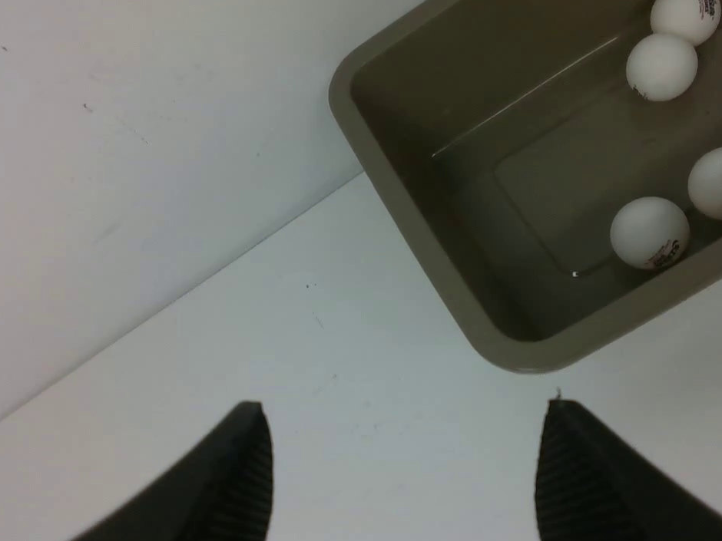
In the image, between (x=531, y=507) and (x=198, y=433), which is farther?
(x=198, y=433)

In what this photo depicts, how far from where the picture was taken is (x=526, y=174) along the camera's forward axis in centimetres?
43.3

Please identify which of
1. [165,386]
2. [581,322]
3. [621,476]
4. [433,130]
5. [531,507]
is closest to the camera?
[621,476]

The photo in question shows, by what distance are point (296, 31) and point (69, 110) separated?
11.8 cm

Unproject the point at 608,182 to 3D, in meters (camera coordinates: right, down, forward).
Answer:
(0.149, -0.053, 0.413)

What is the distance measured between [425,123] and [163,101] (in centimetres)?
15.0

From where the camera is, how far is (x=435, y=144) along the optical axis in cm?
43.4

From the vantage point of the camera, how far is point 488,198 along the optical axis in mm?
436

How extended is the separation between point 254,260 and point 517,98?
0.678ft

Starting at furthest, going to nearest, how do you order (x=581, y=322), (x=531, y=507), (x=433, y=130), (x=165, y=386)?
(x=165, y=386) → (x=433, y=130) → (x=531, y=507) → (x=581, y=322)

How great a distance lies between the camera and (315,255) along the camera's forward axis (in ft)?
1.54

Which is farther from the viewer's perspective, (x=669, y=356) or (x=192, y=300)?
(x=192, y=300)

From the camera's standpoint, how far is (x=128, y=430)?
46.1cm

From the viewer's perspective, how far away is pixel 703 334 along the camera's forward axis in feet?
1.20

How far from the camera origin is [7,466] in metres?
0.48

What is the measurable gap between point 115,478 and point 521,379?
0.26 meters

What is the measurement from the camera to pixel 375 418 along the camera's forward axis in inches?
16.03

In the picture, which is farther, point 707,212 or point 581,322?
point 707,212

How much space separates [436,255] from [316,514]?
175 mm

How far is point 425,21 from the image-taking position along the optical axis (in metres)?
0.37

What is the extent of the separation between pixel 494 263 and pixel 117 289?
239mm

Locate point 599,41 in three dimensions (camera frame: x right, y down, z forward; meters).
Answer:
(0.153, -0.147, 0.444)

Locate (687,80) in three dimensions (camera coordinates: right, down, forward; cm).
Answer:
(19.3, -11.3, 40.6)
